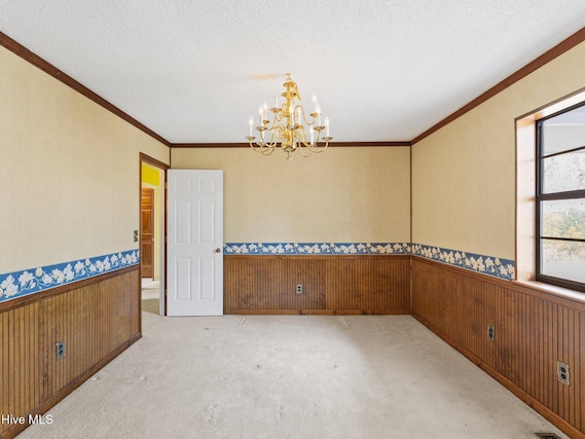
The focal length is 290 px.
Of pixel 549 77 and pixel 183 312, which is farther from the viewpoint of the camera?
pixel 183 312

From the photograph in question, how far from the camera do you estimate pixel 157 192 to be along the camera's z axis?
22.9ft

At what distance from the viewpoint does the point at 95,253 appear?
2.66m

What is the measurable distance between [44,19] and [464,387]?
153 inches

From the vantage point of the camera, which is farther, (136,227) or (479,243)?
(136,227)

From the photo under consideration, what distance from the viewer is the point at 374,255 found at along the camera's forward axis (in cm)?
435

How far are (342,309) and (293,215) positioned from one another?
61.9 inches

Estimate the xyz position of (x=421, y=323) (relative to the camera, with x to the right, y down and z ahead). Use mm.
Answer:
(1711, 1384, 3914)

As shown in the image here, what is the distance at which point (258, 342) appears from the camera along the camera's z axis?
3263 millimetres

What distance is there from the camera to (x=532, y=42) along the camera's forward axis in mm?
1920

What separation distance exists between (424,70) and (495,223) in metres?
1.45

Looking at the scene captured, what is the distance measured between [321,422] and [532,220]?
223 centimetres

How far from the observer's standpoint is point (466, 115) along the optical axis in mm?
2988

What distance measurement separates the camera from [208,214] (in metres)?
4.21

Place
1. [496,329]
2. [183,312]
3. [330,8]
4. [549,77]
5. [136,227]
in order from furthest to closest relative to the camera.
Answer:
[183,312], [136,227], [496,329], [549,77], [330,8]

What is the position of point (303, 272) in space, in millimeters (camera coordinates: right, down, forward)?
(163, 792, 4331)

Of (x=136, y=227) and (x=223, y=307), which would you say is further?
(x=223, y=307)

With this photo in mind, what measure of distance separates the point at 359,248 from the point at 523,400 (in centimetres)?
245

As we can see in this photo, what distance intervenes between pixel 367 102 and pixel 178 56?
1.75 meters

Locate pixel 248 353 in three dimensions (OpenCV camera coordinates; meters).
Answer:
(-0.46, 1.38, 3.01)

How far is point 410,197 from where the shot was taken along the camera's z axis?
14.3ft

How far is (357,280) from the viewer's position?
14.2 ft

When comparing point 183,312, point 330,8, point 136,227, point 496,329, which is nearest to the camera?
point 330,8
